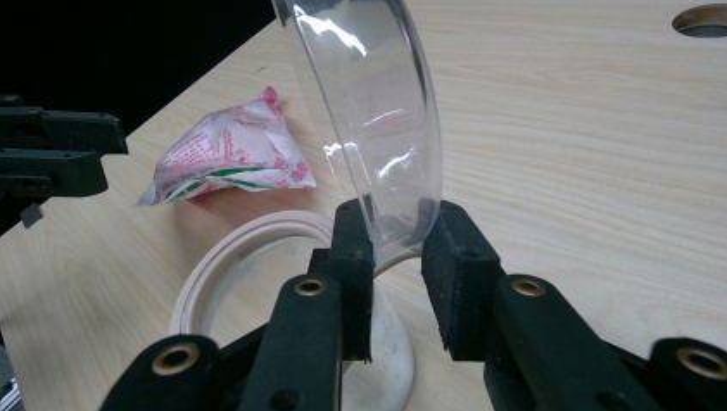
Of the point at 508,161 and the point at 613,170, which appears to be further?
the point at 508,161

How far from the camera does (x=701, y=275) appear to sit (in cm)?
18.0

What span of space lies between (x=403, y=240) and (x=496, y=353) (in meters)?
0.031

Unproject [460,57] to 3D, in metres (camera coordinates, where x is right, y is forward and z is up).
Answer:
(0.095, 0.365, 0.144)

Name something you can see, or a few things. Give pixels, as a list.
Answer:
- clear lid [370,111]

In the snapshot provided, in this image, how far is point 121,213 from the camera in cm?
38.5

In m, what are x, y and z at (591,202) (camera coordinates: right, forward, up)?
(0.136, 0.222, 0.002)

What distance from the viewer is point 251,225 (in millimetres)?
164

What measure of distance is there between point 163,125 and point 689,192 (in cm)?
53.7

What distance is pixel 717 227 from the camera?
0.628ft

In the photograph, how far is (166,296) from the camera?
0.946 feet

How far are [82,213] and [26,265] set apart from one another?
0.227ft

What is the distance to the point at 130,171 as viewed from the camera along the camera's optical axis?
0.437m

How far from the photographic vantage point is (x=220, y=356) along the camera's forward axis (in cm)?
6.1

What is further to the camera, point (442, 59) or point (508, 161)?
point (442, 59)

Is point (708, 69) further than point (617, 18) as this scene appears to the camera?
No

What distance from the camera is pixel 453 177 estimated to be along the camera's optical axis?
0.887 feet

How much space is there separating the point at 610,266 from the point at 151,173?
435 millimetres
